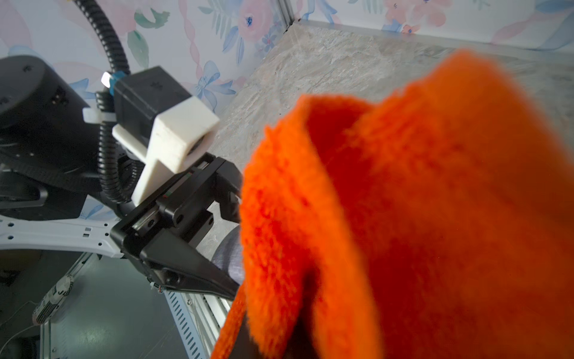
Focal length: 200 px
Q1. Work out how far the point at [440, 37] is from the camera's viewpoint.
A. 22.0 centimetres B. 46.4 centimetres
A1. B

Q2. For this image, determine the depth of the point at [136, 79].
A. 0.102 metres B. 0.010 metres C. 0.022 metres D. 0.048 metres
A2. A

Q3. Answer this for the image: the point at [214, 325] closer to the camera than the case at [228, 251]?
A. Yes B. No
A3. B

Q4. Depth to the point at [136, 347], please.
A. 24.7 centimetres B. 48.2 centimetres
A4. B

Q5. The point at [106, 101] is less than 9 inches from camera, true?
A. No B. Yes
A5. B

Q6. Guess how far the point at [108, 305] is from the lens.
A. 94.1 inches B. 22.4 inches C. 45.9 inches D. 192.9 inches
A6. B

